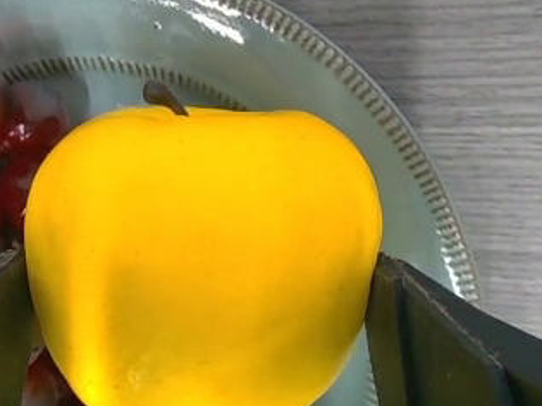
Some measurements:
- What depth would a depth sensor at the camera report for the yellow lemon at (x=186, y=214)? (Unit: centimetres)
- 11.9 cm
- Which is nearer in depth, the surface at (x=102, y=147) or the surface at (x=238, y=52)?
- the surface at (x=102, y=147)
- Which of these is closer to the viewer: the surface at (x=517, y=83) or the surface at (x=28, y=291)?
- the surface at (x=28, y=291)
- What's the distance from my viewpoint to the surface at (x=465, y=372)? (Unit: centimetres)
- 9.2 cm
